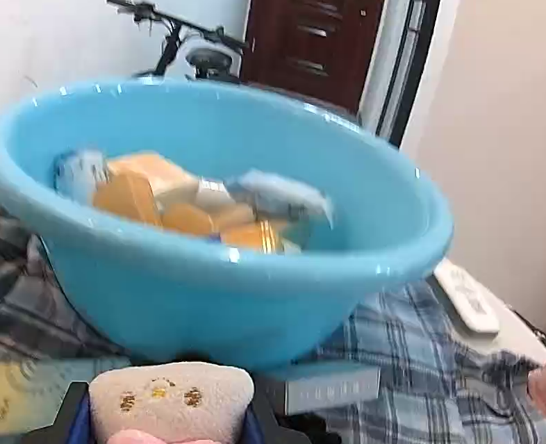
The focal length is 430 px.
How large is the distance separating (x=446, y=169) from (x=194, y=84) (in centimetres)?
127.5

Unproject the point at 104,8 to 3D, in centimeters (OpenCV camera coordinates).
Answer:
(-59.2, -85.7, 142.3)

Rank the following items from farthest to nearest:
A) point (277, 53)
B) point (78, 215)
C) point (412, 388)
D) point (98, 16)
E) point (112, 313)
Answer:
point (277, 53)
point (98, 16)
point (412, 388)
point (112, 313)
point (78, 215)

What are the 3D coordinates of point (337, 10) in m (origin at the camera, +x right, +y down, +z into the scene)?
(0.682, -1.907, 3.513)

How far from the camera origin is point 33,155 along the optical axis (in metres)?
0.256

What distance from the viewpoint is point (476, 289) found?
407mm

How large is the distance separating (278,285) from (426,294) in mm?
283

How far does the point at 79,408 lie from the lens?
0.090 metres

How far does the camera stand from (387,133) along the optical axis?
2.707 m

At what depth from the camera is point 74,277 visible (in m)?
0.203

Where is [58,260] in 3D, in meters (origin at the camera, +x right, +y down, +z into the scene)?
(-0.113, 0.019, 0.205)

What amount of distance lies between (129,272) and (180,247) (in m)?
0.044

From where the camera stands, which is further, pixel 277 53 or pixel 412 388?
pixel 277 53

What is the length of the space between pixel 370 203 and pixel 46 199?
0.244 m

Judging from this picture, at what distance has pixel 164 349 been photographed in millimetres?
212

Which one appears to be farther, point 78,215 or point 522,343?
point 522,343

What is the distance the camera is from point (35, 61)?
1135 mm

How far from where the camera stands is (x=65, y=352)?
0.228 meters

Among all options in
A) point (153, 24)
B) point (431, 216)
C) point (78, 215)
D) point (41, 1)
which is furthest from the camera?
point (153, 24)

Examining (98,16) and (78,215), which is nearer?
(78,215)

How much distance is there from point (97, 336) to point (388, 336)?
207mm

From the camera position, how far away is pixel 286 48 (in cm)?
376.5

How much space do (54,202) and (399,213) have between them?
224 mm
